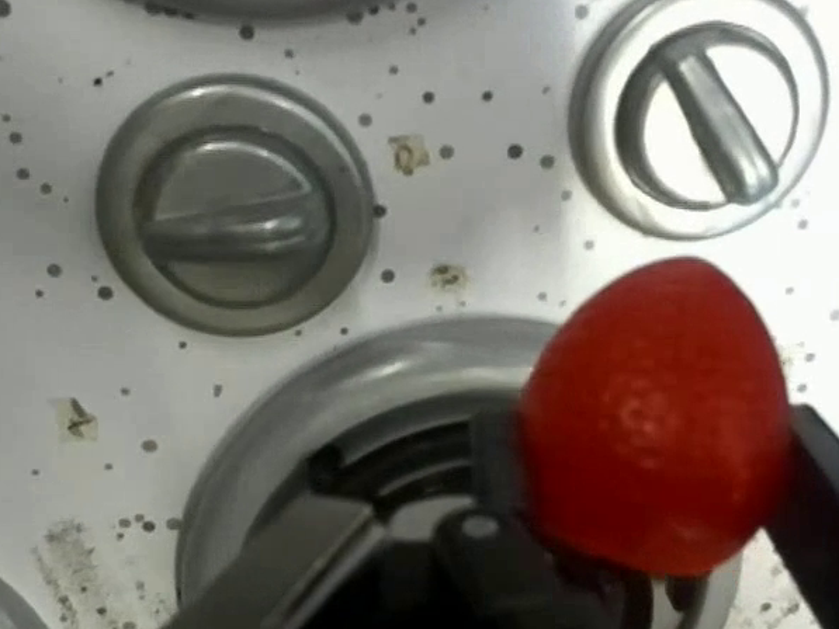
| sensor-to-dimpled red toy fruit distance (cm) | 15 |
